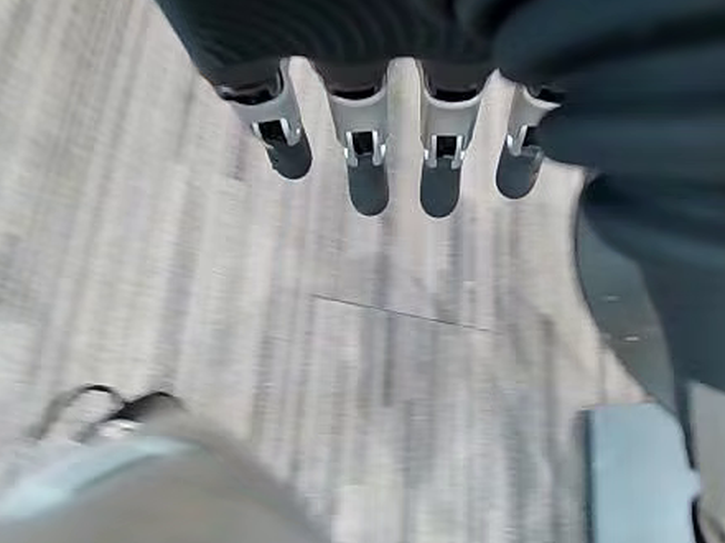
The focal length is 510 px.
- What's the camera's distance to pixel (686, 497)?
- Estimated at 576 mm.
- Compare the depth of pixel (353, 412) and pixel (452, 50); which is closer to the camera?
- I'd say pixel (452, 50).
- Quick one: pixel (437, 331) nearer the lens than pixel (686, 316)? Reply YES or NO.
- NO
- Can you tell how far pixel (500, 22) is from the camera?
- Estimated at 65 mm.
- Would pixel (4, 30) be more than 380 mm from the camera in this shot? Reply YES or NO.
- YES
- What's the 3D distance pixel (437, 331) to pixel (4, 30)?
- 587 mm
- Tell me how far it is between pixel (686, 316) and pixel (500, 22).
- roughly 48 mm
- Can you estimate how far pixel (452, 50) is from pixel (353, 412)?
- Close to 597 mm.
